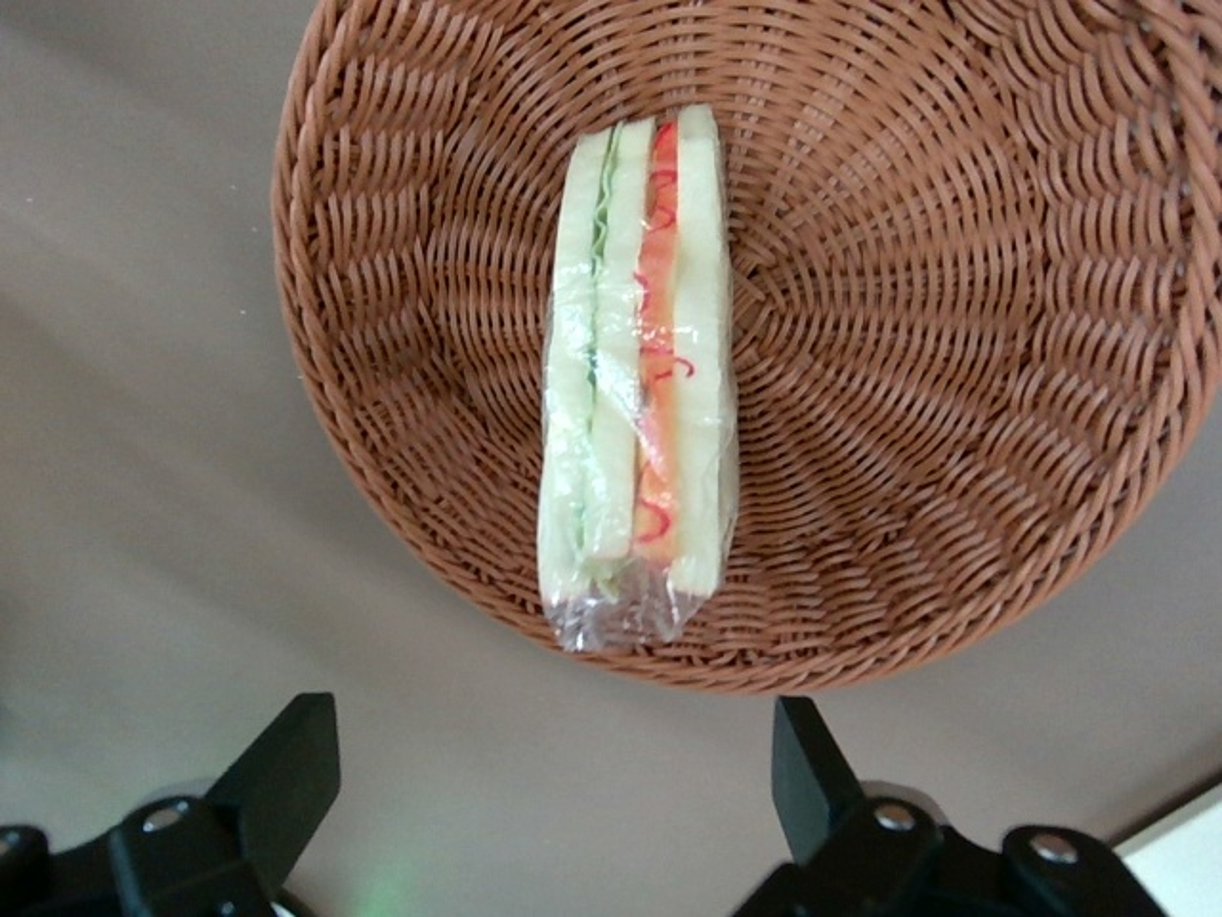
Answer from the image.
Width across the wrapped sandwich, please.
about 5.2 centimetres

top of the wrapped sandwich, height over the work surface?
about 12.7 centimetres

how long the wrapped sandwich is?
about 15.9 centimetres

